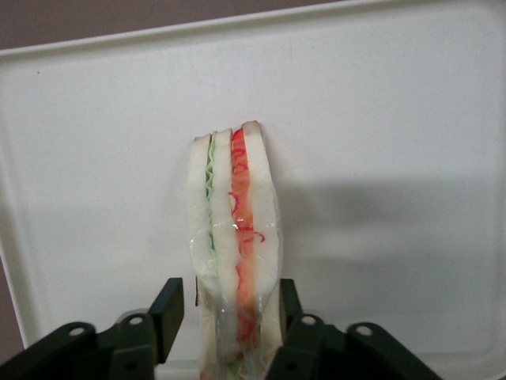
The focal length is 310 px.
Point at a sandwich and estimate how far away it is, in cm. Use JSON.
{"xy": [233, 229], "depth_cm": 16.3}
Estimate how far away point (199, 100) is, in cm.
21.1
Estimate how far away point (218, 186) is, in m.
0.179
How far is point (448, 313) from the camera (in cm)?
22.3
